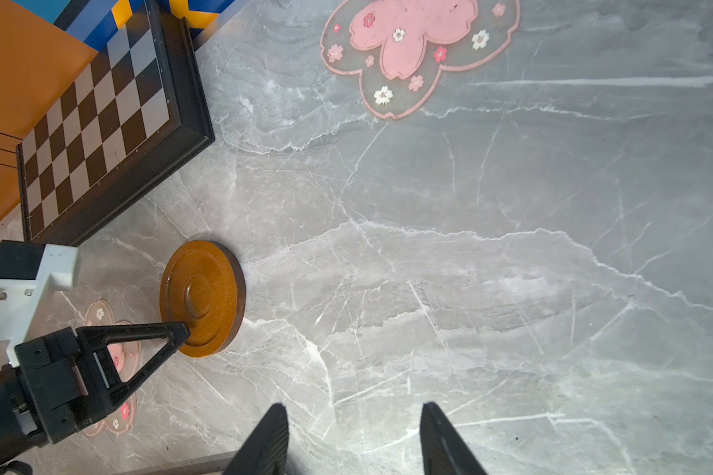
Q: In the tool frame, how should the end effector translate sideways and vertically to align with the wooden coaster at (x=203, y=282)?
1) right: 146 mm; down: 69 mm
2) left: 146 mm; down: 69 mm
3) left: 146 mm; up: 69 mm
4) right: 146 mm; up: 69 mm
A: 2) left: 146 mm; down: 69 mm
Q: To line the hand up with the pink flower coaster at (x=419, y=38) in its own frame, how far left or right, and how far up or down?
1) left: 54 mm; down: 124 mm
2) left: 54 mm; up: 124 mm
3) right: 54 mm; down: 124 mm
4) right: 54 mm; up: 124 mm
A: 4) right: 54 mm; up: 124 mm
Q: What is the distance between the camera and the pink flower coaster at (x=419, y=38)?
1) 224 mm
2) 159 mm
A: 1) 224 mm
